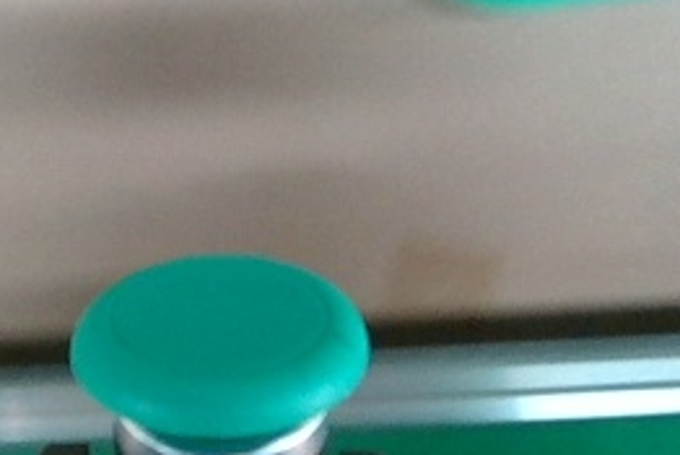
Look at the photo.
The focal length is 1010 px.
What's the distance to the green button at column 240, row 349 from the camera position in cm? No need to be exact. About 13 cm.
What would you say the width of the green button at column 240, row 349 is in cm? No need to be exact. About 4 cm.
